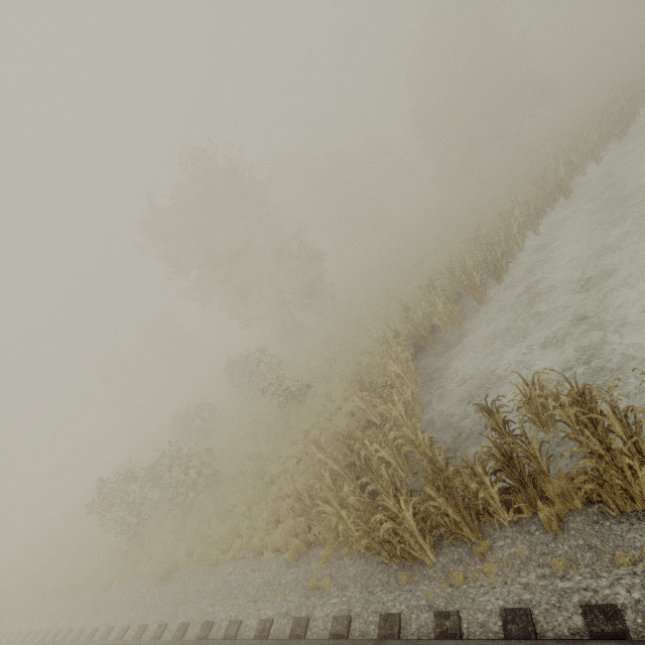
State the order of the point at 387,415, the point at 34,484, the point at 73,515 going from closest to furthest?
the point at 387,415 < the point at 73,515 < the point at 34,484

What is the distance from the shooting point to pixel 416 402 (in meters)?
11.3

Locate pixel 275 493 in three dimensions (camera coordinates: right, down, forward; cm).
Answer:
(-166, 607, 1145)

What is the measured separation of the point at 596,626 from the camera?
4000mm

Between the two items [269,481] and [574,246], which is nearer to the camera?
[269,481]

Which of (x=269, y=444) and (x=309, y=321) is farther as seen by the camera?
(x=309, y=321)

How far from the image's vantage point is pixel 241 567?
9148 millimetres

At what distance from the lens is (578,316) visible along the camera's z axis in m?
10.0

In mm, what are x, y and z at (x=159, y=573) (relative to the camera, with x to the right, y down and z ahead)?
(-5485, 8473, 10867)

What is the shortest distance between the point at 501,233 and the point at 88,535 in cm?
2989

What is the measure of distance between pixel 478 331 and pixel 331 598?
396 inches

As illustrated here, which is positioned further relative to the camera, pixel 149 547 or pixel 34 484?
pixel 34 484

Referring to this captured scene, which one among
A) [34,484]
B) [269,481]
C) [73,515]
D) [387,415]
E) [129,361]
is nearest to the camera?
[387,415]

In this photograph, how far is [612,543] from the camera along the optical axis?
469 cm

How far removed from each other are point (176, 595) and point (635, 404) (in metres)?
13.2

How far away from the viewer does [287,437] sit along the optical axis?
14.2 metres

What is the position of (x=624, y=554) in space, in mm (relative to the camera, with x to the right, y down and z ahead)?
(4230, 3255, 4520)

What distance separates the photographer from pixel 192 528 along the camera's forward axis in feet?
41.7
